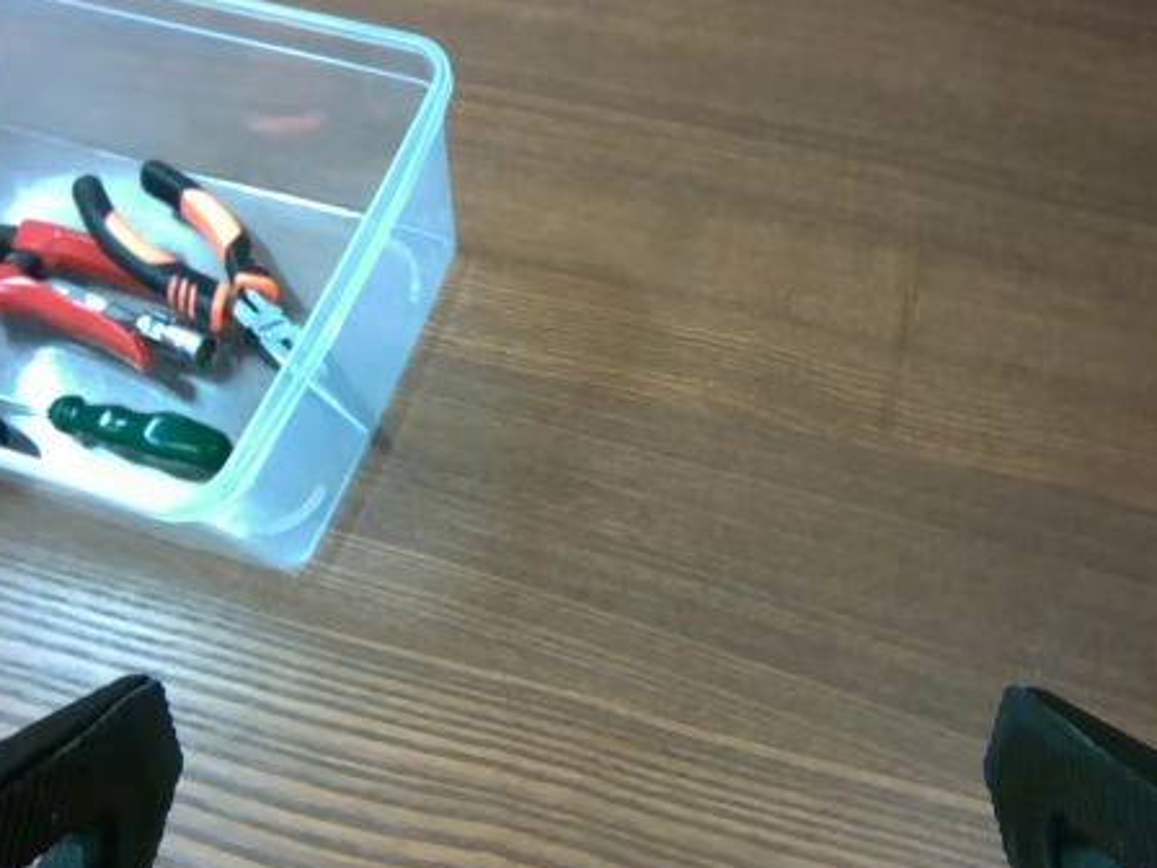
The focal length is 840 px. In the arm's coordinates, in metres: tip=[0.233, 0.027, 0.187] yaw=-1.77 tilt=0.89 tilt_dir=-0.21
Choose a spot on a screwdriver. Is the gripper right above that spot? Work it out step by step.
Screwdriver: pixel (166, 435)
Where the gripper would land: (572, 793)
Gap right in the image ≈ -0.155 m
Gap up in the image ≈ 0.120 m
Image right, in the arm's axes = (cos(yaw), sin(yaw)) = (cos(-1.77), sin(-1.77)) = (-0.198, -0.980)
Image up, in the arm's axes = (-sin(yaw), cos(yaw)) = (0.980, -0.198)
Move = gap right × image right + gap up × image up = -0.155 × (-0.198, -0.980) + 0.120 × (0.980, -0.198) = (0.148, 0.128) m
New position = tip + move = (0.233, 0.027) + (0.148, 0.128) = (0.381, 0.155) m
Distance to move = √(0.148² + 0.128²) = 0.196 m
Lined up (within 0.02 m)? 0.196 ≥ 0.02, so no
